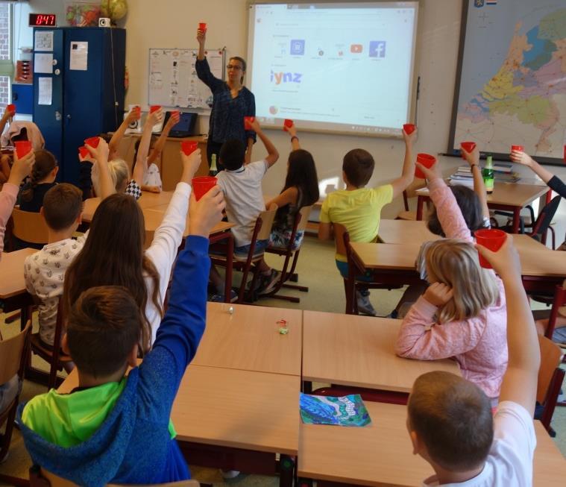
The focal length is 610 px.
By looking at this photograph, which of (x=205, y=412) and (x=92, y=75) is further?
(x=92, y=75)

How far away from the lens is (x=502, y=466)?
123 cm

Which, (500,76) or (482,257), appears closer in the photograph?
(482,257)

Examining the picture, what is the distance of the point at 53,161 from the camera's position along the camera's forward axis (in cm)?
372

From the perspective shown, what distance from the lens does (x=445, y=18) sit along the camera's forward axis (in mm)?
5859

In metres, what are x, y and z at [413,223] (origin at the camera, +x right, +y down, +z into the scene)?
(0.89, -0.14, 4.18)

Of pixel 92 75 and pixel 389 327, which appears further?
pixel 92 75

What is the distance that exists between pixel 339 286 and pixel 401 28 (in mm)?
2750

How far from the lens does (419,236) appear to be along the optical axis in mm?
3773

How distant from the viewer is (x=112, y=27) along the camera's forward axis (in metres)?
6.96

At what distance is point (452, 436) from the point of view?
115 cm

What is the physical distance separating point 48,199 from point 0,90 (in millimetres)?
6428

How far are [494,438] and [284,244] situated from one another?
326 centimetres

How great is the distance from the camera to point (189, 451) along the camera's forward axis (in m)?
1.63

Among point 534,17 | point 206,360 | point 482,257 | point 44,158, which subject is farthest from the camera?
point 534,17

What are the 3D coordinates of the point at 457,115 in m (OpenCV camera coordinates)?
(1.71, -1.25, 5.98)

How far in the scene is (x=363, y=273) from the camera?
10.3ft

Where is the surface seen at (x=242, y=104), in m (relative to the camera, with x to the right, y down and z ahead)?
(-0.38, -1.32, 5.80)

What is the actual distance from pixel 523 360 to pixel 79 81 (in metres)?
6.75

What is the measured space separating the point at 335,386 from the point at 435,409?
2.83 feet

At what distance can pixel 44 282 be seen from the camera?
2.48 m

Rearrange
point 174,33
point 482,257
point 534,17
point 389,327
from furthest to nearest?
point 174,33 > point 534,17 > point 389,327 > point 482,257

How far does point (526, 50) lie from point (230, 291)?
3.74m
